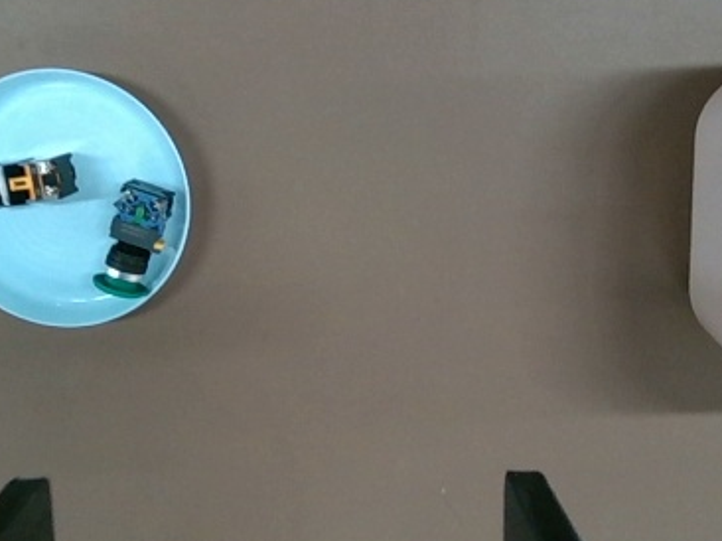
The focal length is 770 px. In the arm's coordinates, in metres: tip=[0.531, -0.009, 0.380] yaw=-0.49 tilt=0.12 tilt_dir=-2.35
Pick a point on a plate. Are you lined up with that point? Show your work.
Plate: pixel (30, 259)
Spot straight below the gripper: (335, 177)
Gap right in the image: about -0.225 m
Gap up in the image: about -0.056 m
Image right, in the arm's axes = (cos(yaw), sin(yaw)) = (cos(-0.49), sin(-0.49)) = (0.882, -0.471)
Image up, in the arm's axes = (-sin(yaw), cos(yaw)) = (0.471, 0.882)
Move = gap right * image right + gap up * image up = -0.225 * (0.882, -0.471) + (-0.056) * (0.471, 0.882) = (-0.225, 0.057) m
Goal = tip + move = (0.531, -0.009) + (-0.225, 0.057) = (0.306, 0.048) m
Distance to move = sqrt((-0.225)^2 + 0.057^2) = 0.232 m
Lined up (within 0.02 m)? 0.232 >= 0.02, so no
